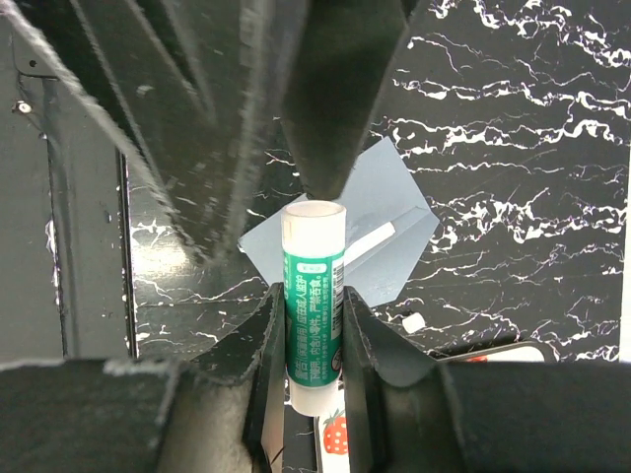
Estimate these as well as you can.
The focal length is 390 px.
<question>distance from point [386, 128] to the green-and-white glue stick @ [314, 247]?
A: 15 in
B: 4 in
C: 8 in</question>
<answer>A: 15 in</answer>
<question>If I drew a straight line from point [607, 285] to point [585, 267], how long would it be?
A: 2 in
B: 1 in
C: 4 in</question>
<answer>A: 2 in</answer>
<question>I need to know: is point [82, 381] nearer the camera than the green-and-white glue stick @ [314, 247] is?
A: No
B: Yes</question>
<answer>B: Yes</answer>
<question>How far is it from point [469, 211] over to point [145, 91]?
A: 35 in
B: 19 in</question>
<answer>B: 19 in</answer>
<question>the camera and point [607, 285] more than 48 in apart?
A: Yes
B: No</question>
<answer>B: No</answer>
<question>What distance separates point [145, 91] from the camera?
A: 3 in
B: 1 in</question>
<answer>A: 3 in</answer>
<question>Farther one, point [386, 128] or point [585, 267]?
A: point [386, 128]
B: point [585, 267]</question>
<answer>B: point [585, 267]</answer>
